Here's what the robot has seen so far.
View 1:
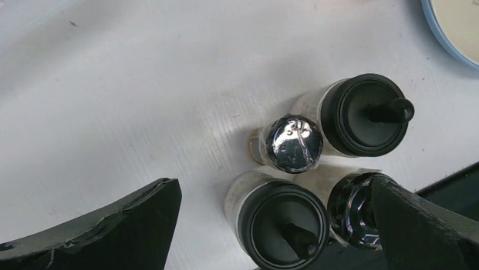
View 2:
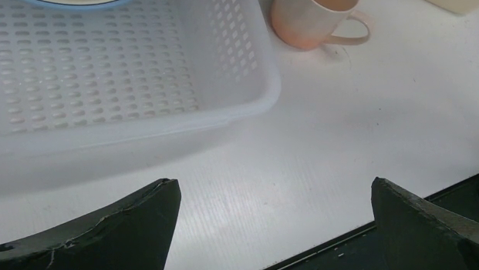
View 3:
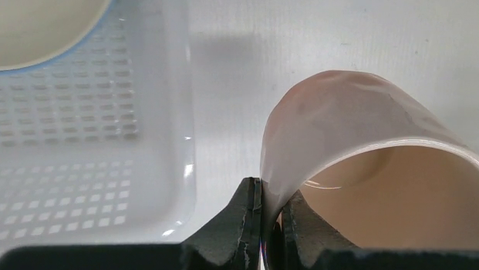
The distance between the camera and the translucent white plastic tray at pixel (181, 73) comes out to 21 centimetres.
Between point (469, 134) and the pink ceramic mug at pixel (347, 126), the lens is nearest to the pink ceramic mug at pixel (347, 126).
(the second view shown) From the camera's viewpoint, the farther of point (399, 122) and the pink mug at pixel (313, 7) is point (399, 122).
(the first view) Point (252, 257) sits 22 centimetres from the camera.
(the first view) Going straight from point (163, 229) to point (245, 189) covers 14 centimetres.
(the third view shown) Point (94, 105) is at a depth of 31 centimetres.
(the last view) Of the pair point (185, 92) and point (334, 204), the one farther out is point (185, 92).
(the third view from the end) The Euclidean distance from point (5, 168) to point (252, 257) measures 23 centimetres.
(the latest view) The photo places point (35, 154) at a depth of 31 centimetres.
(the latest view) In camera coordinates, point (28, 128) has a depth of 30 centimetres.
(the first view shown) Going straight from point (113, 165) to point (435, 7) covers 37 centimetres.
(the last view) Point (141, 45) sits 30 centimetres from the camera.
